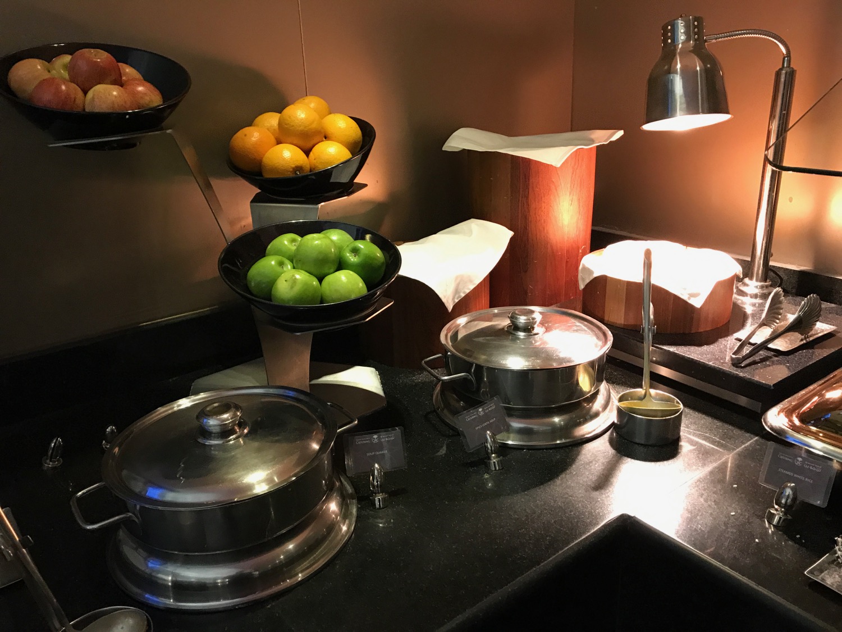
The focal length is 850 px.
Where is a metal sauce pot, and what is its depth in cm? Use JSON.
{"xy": [222, 468], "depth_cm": 112.7}
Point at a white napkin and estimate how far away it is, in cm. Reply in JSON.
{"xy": [529, 144], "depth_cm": 177.9}
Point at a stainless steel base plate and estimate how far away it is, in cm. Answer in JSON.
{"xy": [234, 565], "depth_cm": 112.0}
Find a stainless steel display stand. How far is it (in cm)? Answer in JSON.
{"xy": [271, 330], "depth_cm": 139.1}
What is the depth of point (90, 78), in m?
1.250
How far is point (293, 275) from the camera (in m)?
1.255
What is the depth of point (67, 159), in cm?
142.1
